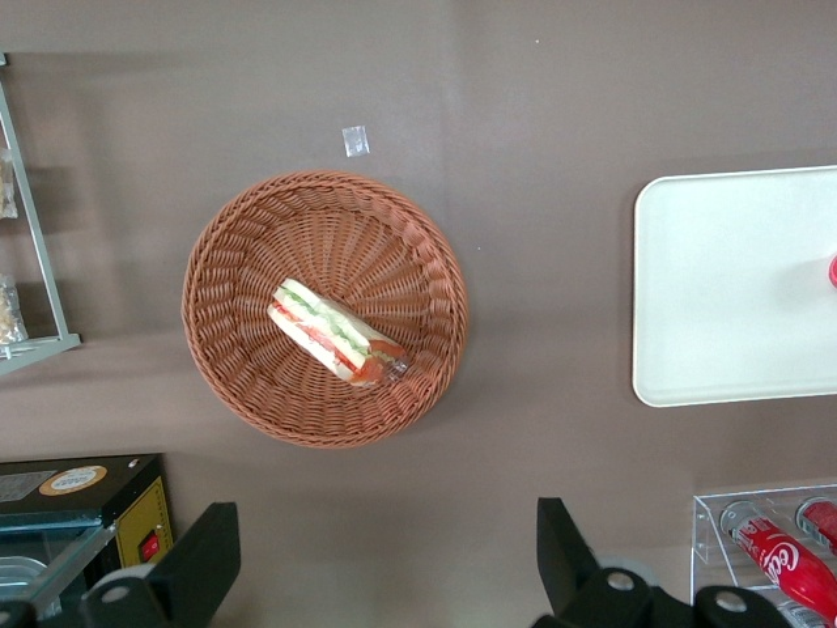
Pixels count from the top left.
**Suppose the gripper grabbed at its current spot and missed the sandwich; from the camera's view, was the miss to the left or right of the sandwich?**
right

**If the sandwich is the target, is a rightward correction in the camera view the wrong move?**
yes

